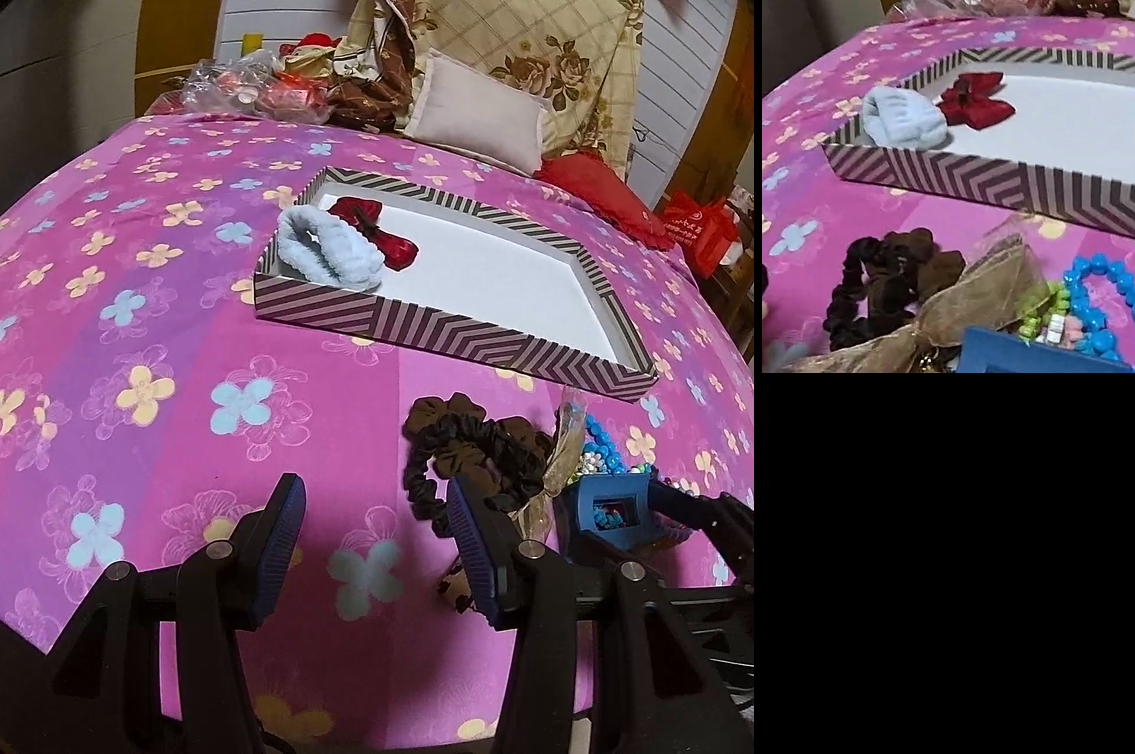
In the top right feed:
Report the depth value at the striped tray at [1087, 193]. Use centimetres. About 18.0 centimetres from the camera.
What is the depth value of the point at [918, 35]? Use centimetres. 77.7 centimetres or so.
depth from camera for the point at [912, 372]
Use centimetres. About 15.1 centimetres.
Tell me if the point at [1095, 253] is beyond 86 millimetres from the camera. Yes
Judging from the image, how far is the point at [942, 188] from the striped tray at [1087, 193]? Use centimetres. Around 10.0 centimetres, point to point.
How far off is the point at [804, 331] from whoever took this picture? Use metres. Its depth is about 0.190 metres.
